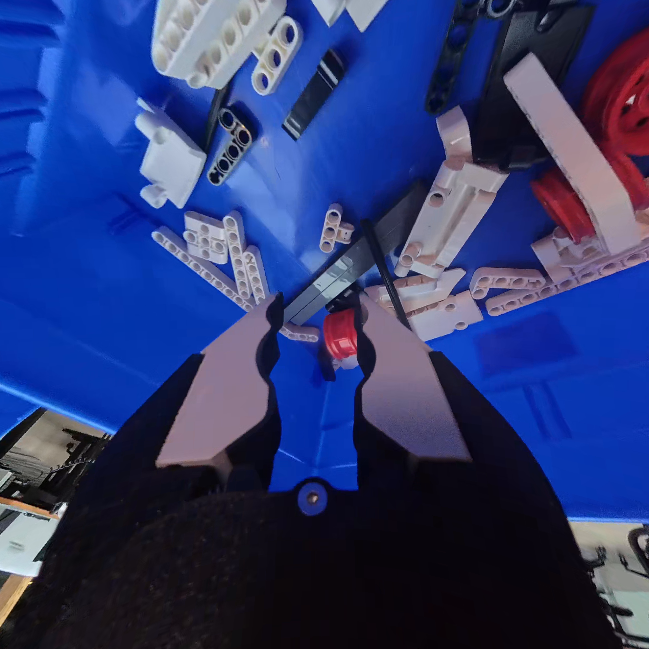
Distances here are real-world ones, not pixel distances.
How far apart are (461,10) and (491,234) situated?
8.2cm

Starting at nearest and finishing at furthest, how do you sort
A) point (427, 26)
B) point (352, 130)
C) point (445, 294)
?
point (427, 26) < point (352, 130) < point (445, 294)

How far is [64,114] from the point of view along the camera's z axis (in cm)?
8.5

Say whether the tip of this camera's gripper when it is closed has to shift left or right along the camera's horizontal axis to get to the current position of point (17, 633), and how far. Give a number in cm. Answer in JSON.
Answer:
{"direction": "left", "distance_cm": 4.5}

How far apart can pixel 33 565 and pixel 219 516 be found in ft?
14.066

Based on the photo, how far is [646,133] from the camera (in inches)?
3.41

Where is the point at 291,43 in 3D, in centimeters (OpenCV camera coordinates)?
(-1.1, -9.4, 9.1)

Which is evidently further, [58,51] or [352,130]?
[352,130]

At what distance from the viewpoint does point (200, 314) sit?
0.551 feet

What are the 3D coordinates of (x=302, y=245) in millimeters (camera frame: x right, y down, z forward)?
(-13, -44, 152)

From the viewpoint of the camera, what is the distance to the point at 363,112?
10.6cm

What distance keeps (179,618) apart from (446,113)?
0.485ft

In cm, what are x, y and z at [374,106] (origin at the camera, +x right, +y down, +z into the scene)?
(1.9, -8.4, 10.5)

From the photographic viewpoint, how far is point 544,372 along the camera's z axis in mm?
126

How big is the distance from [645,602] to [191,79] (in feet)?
16.668

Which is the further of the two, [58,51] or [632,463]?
[632,463]

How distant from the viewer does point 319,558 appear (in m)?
0.044

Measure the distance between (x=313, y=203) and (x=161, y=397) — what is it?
107 mm

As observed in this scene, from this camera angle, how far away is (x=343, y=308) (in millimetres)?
172

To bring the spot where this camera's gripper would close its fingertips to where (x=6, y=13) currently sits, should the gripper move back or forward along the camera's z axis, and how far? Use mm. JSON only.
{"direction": "back", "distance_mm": 97}

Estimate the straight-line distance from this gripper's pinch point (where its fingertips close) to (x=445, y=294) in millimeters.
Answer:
69

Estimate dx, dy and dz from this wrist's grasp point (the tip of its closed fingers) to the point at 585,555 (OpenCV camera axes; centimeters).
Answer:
(294.7, 262.2, 292.5)

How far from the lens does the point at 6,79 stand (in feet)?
0.218

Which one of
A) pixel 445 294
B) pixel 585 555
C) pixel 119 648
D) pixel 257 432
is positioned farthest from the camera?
pixel 585 555

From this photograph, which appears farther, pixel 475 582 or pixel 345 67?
pixel 345 67

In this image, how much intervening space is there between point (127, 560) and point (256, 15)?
137mm

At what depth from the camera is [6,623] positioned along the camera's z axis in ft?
11.766
